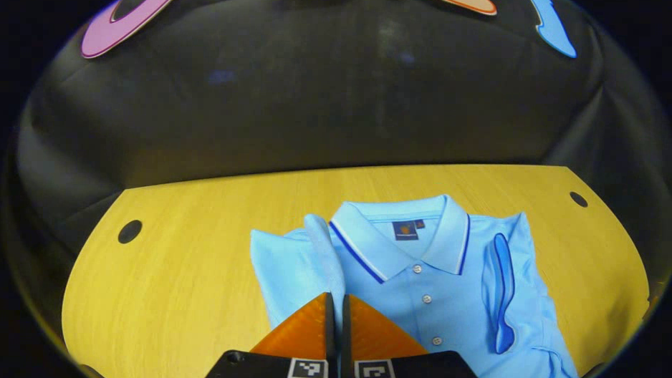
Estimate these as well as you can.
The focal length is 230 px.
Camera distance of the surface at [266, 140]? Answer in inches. It's 11.8 inches away.
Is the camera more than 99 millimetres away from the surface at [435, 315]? Yes
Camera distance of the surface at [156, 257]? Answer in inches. The camera is 8.2 inches from the surface at [156, 257].
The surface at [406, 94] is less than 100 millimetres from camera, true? No
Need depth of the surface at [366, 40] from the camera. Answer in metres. About 0.212 metres.
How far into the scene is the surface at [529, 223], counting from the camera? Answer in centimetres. It's roughly 22.8 centimetres from the lens.
